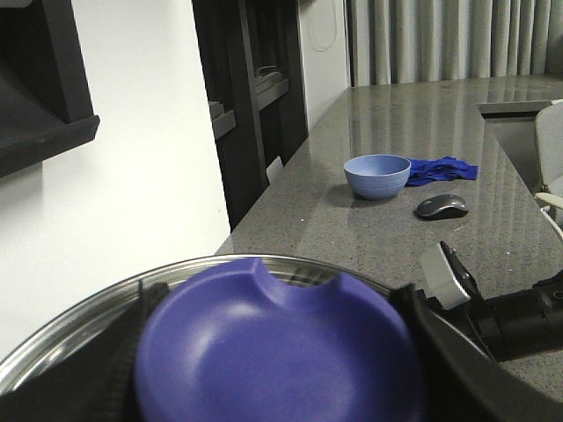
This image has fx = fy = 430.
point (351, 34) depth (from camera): 2.392 m
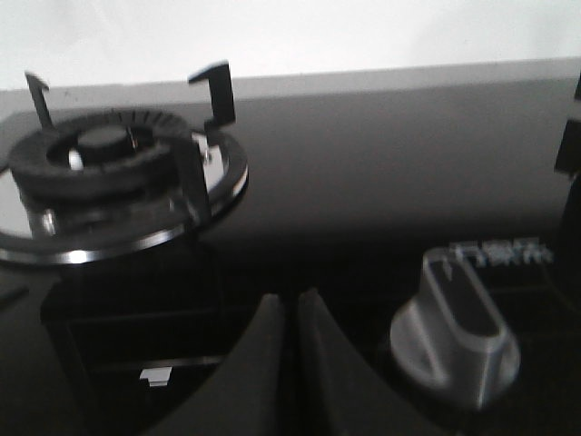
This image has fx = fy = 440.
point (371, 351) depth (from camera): 0.177 m
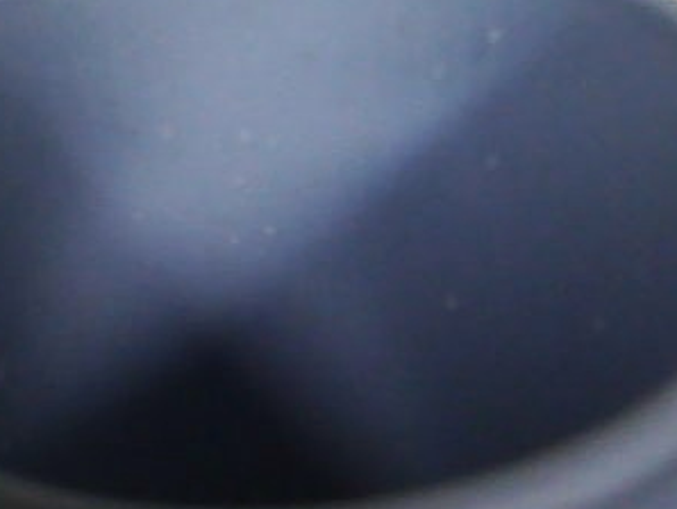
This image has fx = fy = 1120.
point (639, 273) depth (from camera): 0.106 m
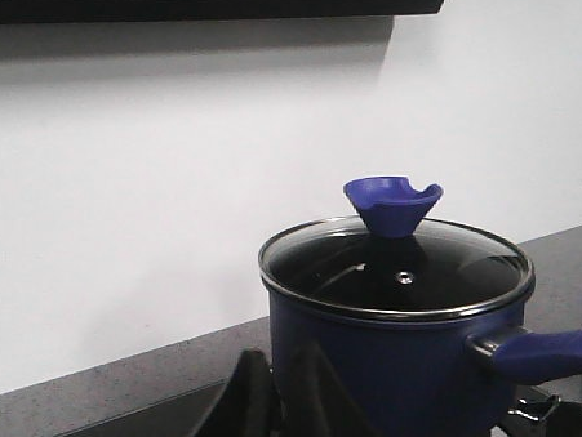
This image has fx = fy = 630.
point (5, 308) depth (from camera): 0.532 m
